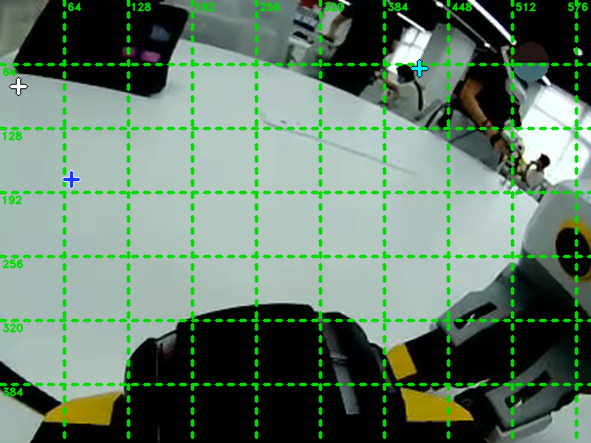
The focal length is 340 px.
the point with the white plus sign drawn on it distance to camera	11.6 in
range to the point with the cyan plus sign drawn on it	224.4 in
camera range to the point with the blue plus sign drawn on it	8.4 in
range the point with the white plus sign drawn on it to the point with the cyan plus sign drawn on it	261.3 in
